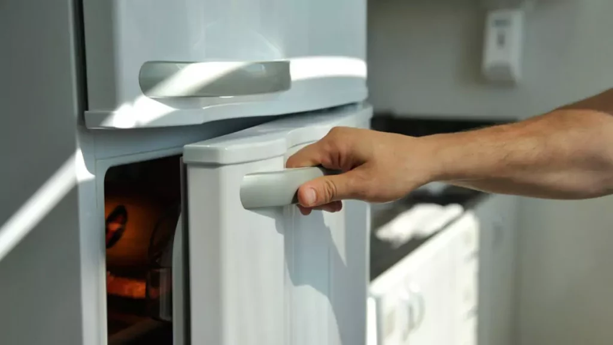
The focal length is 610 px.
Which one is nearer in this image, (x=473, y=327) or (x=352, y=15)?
(x=352, y=15)

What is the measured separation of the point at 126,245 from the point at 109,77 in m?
0.23

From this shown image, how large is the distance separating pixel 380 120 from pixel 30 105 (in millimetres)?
1287

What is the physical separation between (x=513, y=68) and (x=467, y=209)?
1.47 feet

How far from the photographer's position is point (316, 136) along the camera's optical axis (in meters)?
0.62

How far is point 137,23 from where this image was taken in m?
0.44

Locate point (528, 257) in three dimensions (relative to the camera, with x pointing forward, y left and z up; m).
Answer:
(1.52, -0.55, -0.21)

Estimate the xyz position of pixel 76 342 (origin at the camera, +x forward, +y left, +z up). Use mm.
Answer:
(439, 165, -122)

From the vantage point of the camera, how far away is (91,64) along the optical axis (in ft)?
1.39

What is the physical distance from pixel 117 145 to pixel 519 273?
130 cm

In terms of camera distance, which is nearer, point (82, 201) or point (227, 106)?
point (82, 201)

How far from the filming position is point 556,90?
146 centimetres

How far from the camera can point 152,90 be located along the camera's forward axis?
45 cm

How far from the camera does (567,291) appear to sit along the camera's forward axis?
4.86 ft

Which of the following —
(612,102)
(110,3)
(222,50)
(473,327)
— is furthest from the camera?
(473,327)

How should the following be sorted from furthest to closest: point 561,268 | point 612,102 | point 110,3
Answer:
point 561,268, point 612,102, point 110,3

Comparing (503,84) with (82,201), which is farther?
(503,84)

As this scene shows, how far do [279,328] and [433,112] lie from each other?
3.83ft

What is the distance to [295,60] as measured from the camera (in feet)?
2.07

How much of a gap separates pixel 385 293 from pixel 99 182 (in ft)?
1.65

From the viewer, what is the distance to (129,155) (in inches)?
18.6

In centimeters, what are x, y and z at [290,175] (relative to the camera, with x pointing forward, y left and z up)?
(52, 1, 0)

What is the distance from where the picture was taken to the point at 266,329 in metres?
0.53
